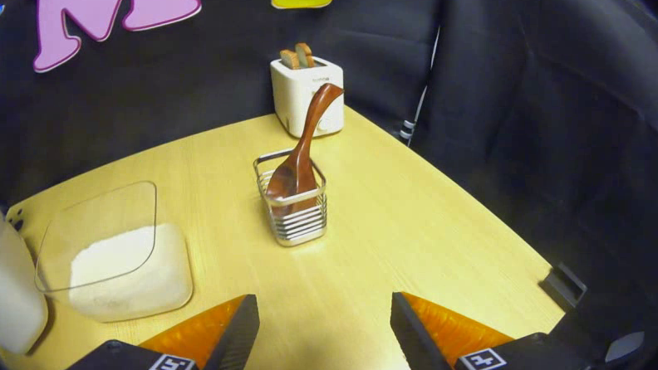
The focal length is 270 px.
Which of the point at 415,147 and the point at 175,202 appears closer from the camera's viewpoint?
the point at 175,202

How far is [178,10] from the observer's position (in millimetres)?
332

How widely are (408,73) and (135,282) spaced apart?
79.5 centimetres

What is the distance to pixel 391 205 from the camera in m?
0.41

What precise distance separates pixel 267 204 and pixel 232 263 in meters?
0.11

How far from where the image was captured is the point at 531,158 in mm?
507

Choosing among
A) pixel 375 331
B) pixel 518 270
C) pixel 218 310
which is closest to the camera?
pixel 218 310

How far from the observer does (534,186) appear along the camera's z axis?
52.0 centimetres

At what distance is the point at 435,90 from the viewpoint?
65.9 cm

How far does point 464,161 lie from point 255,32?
2.147 feet

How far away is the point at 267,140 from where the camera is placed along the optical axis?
1.892 ft

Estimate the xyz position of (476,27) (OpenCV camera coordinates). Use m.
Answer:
(0.362, -0.428, 0.462)

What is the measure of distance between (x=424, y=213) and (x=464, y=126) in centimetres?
39.5

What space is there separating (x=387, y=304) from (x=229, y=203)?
11.89 inches

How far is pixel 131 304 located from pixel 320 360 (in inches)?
8.69

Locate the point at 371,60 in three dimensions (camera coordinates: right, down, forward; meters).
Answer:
(0.120, -0.384, 0.647)

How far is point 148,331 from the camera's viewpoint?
0.23 meters

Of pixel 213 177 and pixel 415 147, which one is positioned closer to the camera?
pixel 213 177

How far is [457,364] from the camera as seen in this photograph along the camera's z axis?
6.6 centimetres

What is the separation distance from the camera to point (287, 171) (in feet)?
1.09

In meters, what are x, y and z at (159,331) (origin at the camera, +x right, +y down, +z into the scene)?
(-0.206, 0.207, 0.233)

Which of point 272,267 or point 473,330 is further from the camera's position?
point 272,267

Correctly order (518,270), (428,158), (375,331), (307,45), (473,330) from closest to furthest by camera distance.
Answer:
(473,330), (375,331), (518,270), (307,45), (428,158)
